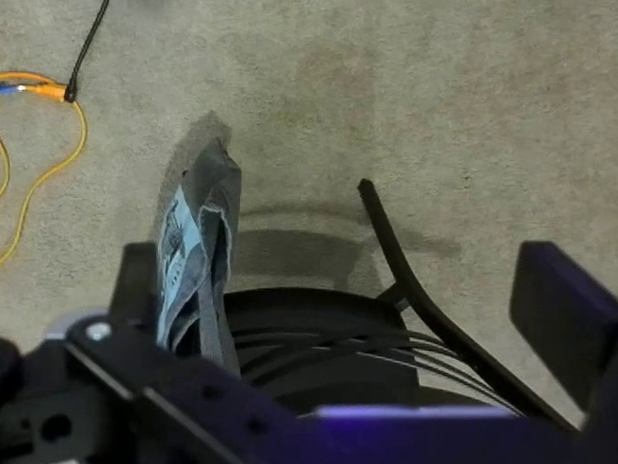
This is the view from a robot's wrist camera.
In camera coordinates, the bag at column 197, row 245 has a depth of 0.9 m.
In camera coordinates, the spot at column 287, row 131 has a depth of 1.5 m.
In camera coordinates, the spot at column 591, row 270 has a depth of 1.8 m.
In camera coordinates, the spot at column 13, row 11 has a depth of 1.3 m.
